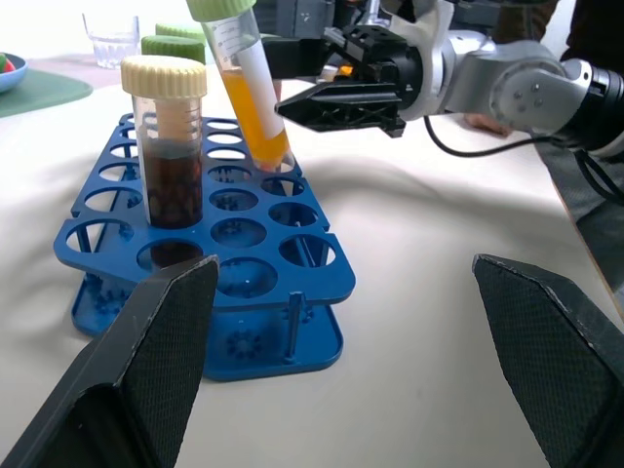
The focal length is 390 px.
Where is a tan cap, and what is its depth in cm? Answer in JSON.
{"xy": [154, 77], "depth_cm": 15.7}
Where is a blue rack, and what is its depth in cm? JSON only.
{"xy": [285, 272], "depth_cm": 17.9}
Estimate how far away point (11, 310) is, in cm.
19.6
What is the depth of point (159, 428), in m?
0.066
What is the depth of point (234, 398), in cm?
17.6
